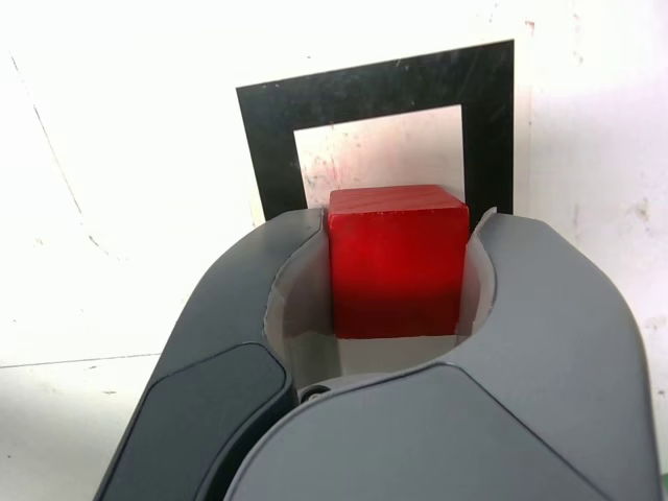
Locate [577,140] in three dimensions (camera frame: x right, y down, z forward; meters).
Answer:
(0.090, -0.040, 0.146)

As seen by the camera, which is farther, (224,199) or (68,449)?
(68,449)

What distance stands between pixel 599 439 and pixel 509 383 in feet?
0.041

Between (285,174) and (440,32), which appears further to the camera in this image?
(285,174)

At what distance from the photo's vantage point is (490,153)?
15.0 cm

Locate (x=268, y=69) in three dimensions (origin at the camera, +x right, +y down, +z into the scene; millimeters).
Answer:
(-22, -65, 144)

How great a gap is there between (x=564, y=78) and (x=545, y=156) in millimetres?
26

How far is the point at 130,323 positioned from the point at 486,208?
166 mm

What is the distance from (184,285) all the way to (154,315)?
0.076ft

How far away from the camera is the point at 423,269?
0.116 metres

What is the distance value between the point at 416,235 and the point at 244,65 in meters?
0.088

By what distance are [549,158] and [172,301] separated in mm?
167

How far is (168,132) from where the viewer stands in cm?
15.5

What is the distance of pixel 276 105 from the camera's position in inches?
5.86

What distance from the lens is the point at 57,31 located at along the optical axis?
0.144 metres

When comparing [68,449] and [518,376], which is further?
[68,449]

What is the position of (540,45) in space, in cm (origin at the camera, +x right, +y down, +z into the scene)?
(7.0, -6.9, 13.6)

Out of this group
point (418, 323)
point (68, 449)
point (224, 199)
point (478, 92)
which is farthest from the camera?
point (68, 449)

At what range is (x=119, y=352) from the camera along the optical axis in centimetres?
19.8

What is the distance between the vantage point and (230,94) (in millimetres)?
148

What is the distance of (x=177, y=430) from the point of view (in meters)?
0.064

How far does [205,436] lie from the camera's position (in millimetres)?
62

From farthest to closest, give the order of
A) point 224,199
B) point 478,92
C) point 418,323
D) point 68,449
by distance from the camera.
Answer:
point 68,449 > point 224,199 > point 478,92 > point 418,323
